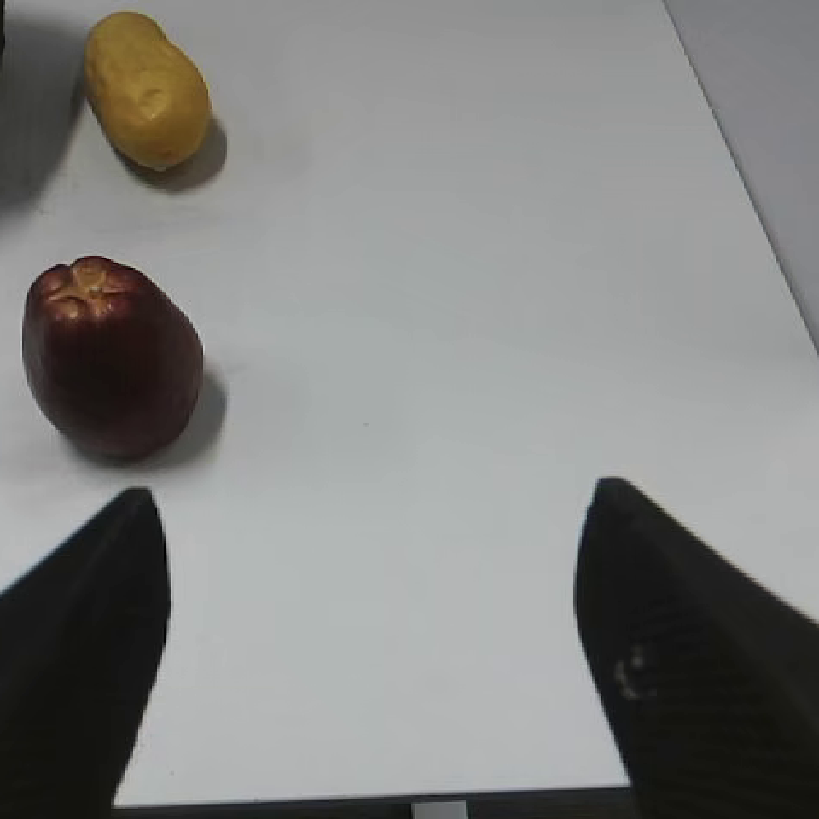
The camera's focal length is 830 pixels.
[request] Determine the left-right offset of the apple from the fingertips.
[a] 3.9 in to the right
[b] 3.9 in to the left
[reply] [b]
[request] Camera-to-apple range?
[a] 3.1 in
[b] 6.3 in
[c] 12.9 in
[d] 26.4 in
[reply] [c]
